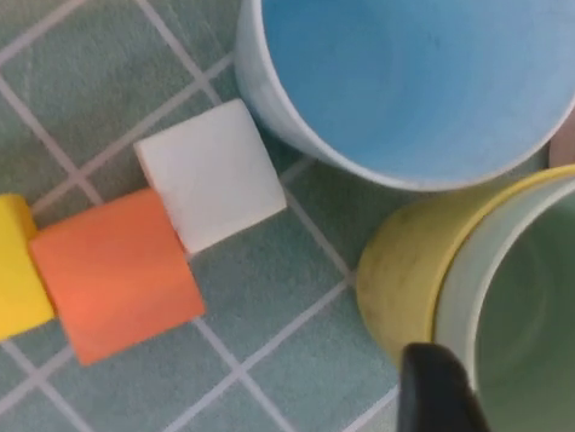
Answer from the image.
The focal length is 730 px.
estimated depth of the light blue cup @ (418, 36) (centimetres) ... 22.1
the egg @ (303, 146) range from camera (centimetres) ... not in this picture
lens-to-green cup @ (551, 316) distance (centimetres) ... 23.3
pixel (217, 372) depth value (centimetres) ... 23.5
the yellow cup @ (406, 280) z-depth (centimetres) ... 18.6
